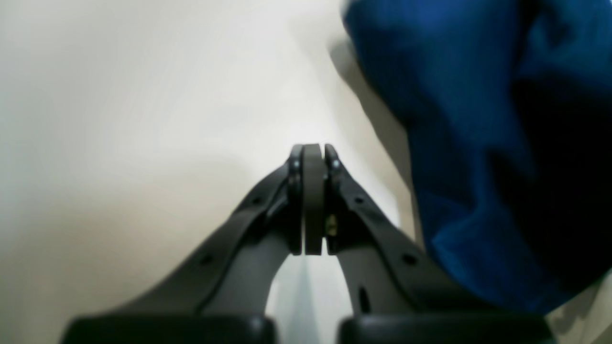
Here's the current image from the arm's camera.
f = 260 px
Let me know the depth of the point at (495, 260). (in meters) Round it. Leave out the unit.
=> 0.15
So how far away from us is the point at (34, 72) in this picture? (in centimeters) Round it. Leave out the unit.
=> 14
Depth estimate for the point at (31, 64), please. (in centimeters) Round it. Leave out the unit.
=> 14
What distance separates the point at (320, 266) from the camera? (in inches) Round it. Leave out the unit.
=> 5
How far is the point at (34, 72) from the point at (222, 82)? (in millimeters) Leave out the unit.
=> 103
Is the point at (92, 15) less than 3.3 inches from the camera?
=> Nope
